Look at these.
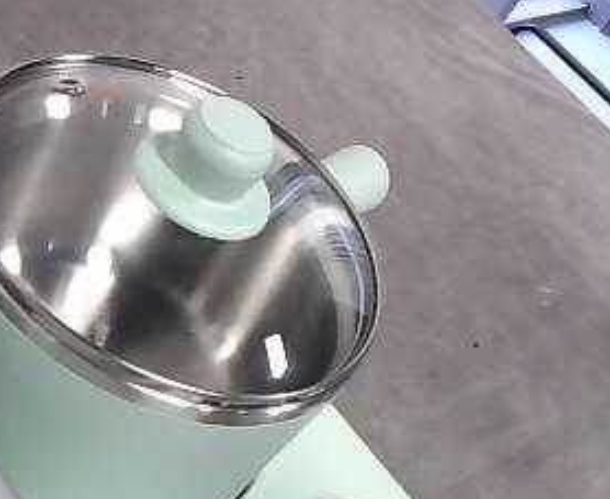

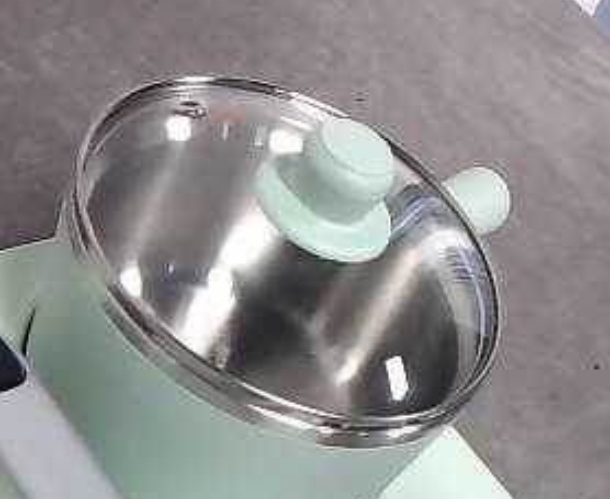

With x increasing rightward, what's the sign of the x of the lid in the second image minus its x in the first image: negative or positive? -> Positive.
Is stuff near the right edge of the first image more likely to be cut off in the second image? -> Yes.
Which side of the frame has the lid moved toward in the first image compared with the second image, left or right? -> Left.
